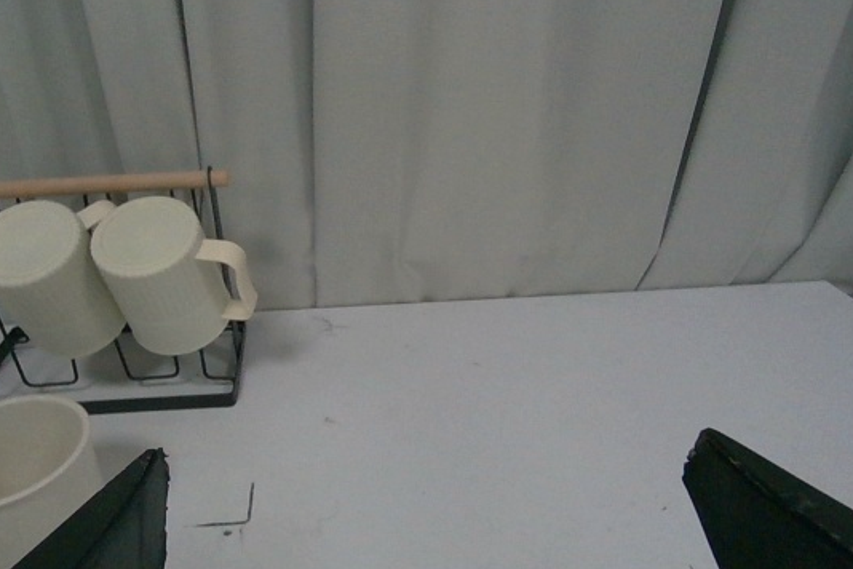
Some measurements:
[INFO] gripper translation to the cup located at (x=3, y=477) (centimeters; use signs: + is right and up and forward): [-22, -21, +21]
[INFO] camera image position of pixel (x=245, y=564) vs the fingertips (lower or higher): lower
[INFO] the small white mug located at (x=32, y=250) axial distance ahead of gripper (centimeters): 30
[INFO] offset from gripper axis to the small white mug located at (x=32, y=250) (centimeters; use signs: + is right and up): [-21, -10]
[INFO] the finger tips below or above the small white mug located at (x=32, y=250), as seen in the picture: below
